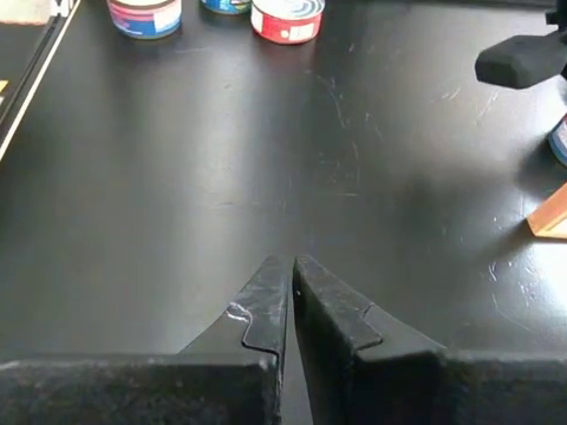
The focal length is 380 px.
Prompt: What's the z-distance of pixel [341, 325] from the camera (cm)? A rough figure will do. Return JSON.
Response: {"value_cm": 7}

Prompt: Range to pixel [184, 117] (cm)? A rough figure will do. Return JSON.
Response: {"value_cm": 37}

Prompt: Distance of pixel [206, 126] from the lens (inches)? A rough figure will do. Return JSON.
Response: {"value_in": 14}

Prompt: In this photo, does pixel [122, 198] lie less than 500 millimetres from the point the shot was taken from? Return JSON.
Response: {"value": true}

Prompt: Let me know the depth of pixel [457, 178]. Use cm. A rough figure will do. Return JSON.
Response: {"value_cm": 37}

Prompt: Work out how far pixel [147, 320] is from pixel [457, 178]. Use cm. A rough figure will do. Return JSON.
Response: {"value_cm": 30}

